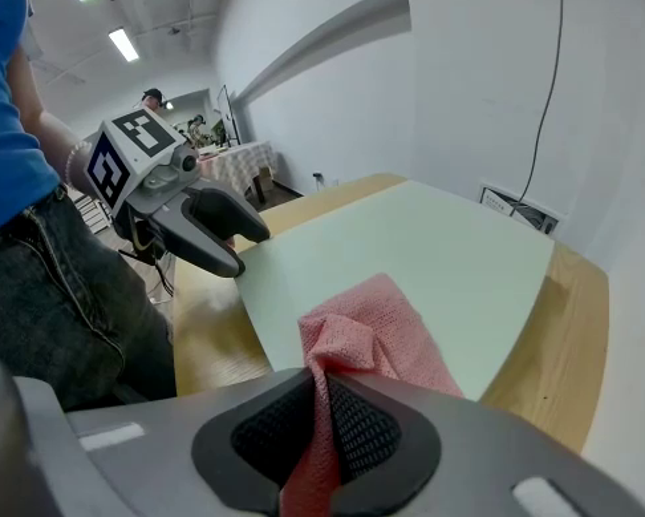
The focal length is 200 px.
- depth margin pixel (224, 116) over the cloth at pixel (370, 327) (millimetres): 2993
- closer to viewer the board at pixel (430, 253) vs pixel (315, 245): board at pixel (430, 253)
- greater camera distance (pixel (304, 166), pixel (373, 226)): pixel (304, 166)
- pixel (364, 162) z-depth (millimetres): 1249
- line length the board at pixel (430, 253) to the cloth at pixel (370, 327) (millimetres): 107
- pixel (373, 226) to pixel (364, 162) straight line (millimetres): 1199
